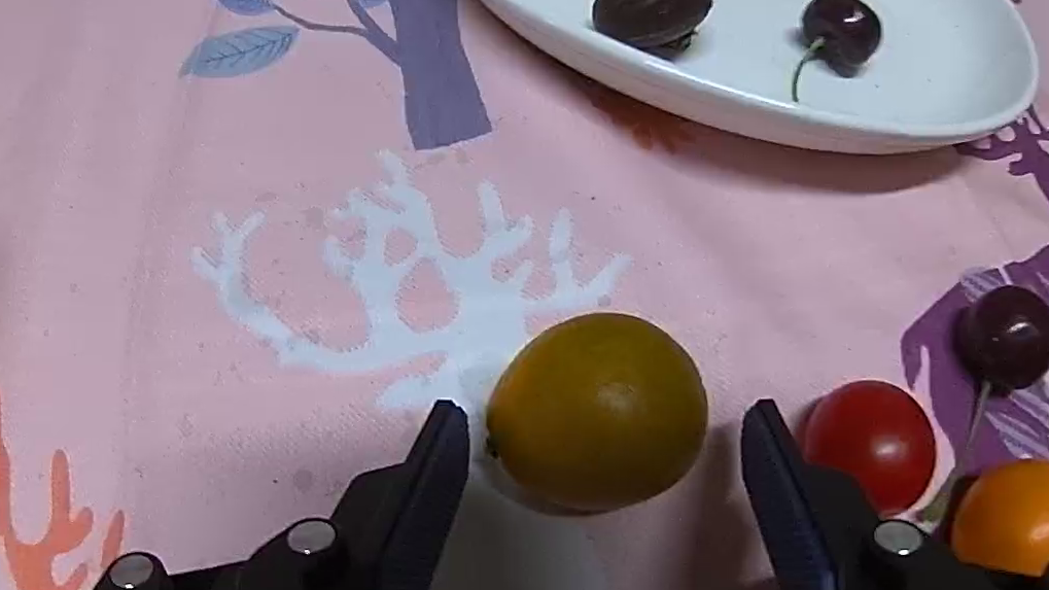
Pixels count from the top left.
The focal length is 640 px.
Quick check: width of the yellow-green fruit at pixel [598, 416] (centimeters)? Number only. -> 4.0
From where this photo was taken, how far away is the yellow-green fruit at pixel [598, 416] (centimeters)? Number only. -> 10.4
